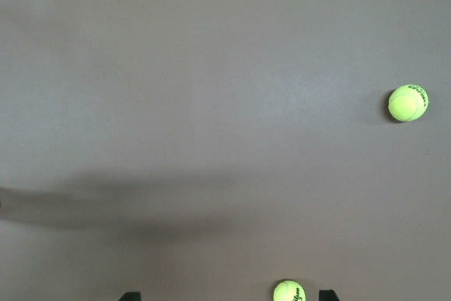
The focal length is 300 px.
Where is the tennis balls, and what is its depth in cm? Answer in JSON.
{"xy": [290, 297], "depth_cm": 62.0}
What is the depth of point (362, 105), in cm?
59.7
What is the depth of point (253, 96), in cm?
59.9
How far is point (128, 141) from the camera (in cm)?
62.2
